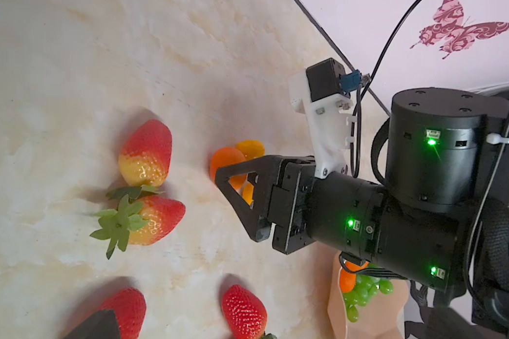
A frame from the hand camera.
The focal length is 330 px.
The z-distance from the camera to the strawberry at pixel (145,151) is 9.8 inches.
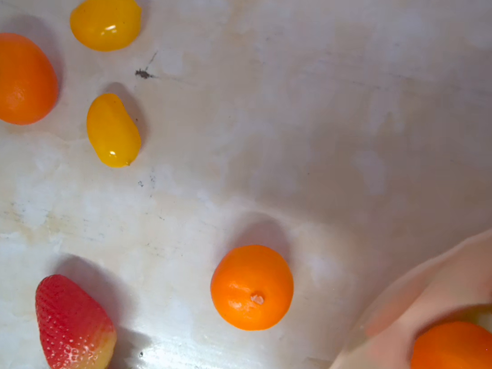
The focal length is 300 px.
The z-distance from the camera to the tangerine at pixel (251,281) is 6.1 inches.
